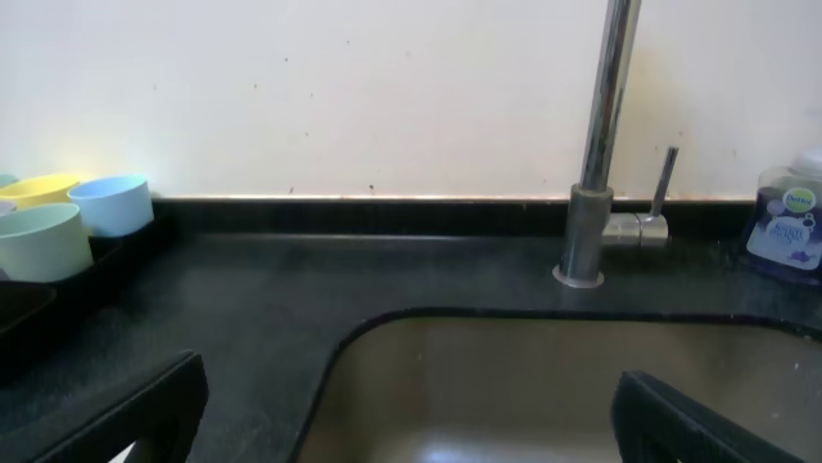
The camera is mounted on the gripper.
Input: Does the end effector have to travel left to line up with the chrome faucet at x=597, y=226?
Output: no
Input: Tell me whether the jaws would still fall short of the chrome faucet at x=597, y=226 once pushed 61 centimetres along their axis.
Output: no
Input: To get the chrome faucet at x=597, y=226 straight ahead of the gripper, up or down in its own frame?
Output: down
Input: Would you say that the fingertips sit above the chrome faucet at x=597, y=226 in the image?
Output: no
